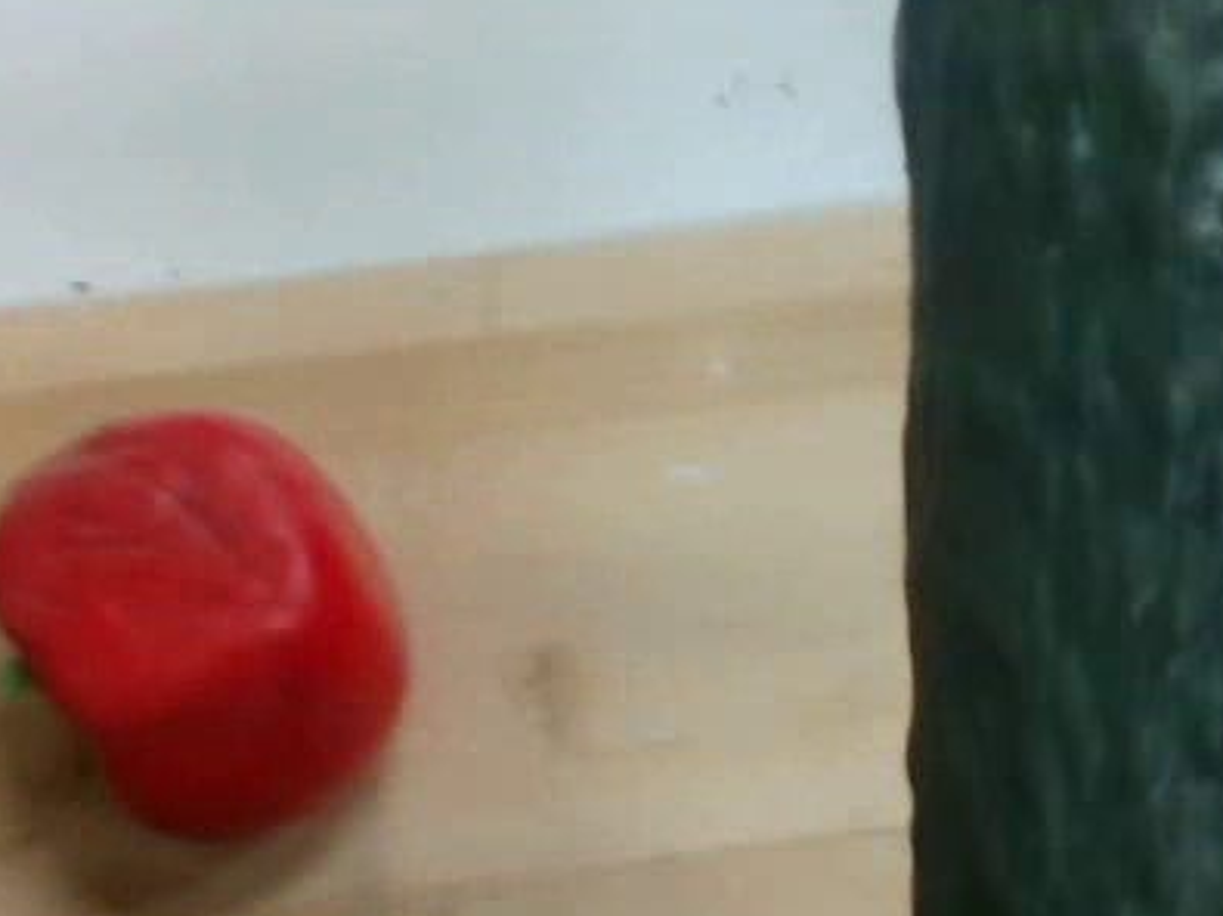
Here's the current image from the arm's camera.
Query: narrower than 10 centimetres, the red pepper seen at (199,623)? Return a boolean.
Result: True
Query: Locate a cucumber and estimate the distance from the camera (centimeters).
Result: (1131,592), 11.8 centimetres
